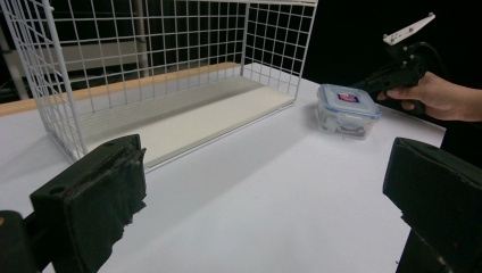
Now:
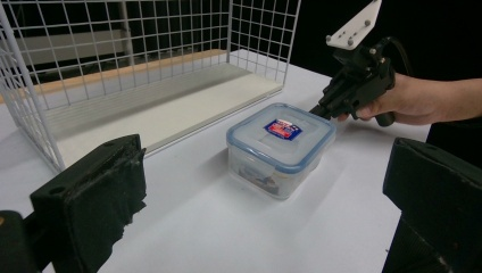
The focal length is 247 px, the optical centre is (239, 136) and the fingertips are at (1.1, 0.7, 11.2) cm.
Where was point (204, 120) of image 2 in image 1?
[219, 130]
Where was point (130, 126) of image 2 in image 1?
[148, 134]
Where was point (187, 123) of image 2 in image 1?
[203, 133]
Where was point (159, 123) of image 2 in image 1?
[176, 132]
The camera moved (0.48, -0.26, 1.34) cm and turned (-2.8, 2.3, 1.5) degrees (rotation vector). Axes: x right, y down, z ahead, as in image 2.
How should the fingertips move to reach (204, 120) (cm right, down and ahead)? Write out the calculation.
Match in image 1: (219, 130)
Lens distortion: small
Without the rotation = (219, 130) rotated by (2.8, -2.3, -1.5) degrees = (209, 119)
Disparity in x = 209 - 204 = 5 px, too small to triangulate
Estimated depth ≈ 35.2 cm
Right of the camera = (x - centre x) * depth / focal length = (204 - 239) * 35.2 / 247 = -5.0 cm
Down from the camera = (y - centre y) * depth / focal length = (120 - 136) * 35.2 / 247 = -2.3 cm
Offset = (right, down, depth) - fingertips = (-5.0, -2.3, 35.2) - (1.1, 0.7, 11.2) = (-6.1, -3.0, 24.0) cm
Between the fingers? no
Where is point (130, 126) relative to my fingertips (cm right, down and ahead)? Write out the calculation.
Match in image 1: (148, 134)
Lens distortion: small
Without the rotation = (148, 134) rotated by (2.8, -2.3, -1.5) degrees = (136, 124)
Disparity in x = 136 - 130 = 6 px, too small to triangulate
Estimated depth ≈ 31.7 cm
Right of the camera ≈ -14.2 cm
Down from the camera ≈ -1.2 cm
Offset = (right, down, depth) - fingertips = (-14.2, -1.2, 31.7) - (1.1, 0.7, 11.2) = (-15.3, -1.9, 20.5) cm
Between the fingers? no
